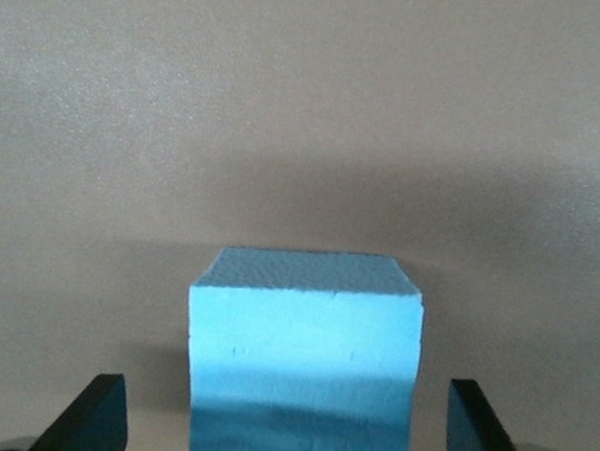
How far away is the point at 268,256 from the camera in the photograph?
0.568 ft

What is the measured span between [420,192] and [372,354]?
0.07 m

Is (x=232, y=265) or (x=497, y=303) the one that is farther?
(x=497, y=303)

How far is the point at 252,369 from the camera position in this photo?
132mm

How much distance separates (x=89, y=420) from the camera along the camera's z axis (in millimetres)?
131

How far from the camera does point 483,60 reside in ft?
0.58

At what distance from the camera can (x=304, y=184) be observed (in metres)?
0.18

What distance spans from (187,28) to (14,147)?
0.07 metres

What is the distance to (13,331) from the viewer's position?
192mm

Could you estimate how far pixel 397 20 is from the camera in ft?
0.58

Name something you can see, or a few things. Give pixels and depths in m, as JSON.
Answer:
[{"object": "blue block", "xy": [301, 403], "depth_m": 0.134}]

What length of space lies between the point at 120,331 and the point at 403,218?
0.10 metres

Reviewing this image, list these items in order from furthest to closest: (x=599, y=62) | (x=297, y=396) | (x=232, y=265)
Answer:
(x=599, y=62)
(x=232, y=265)
(x=297, y=396)

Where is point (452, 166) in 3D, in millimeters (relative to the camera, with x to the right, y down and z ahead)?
(52, -20, 182)

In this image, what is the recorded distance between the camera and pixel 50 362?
19.3cm

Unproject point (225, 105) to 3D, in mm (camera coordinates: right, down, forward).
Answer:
(-25, -40, 181)

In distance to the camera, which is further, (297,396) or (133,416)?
(133,416)

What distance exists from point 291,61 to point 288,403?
0.11m
